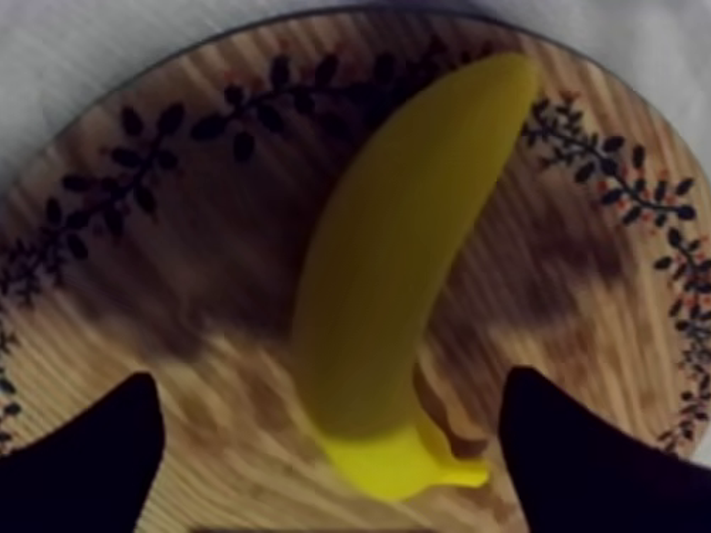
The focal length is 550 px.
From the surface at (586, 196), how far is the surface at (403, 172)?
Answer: 6.6 centimetres
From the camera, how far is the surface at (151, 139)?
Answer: 12.3 centimetres
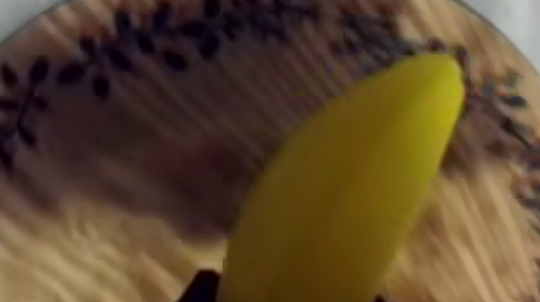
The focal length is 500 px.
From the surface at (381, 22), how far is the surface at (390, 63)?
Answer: 1.4 centimetres
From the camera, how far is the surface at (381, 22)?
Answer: 13.8 centimetres
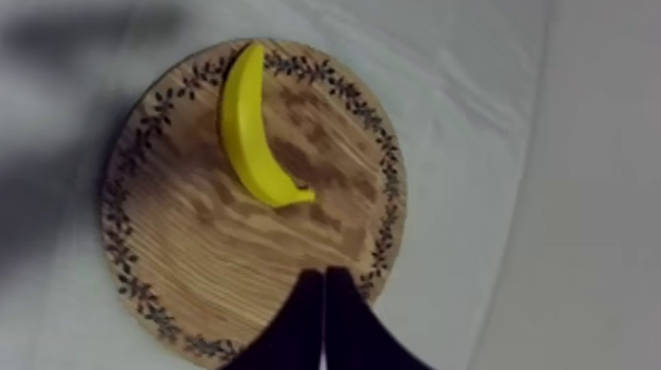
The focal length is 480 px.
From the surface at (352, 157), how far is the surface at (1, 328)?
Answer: 35.0 centimetres
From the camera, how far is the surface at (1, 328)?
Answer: 29.3 centimetres
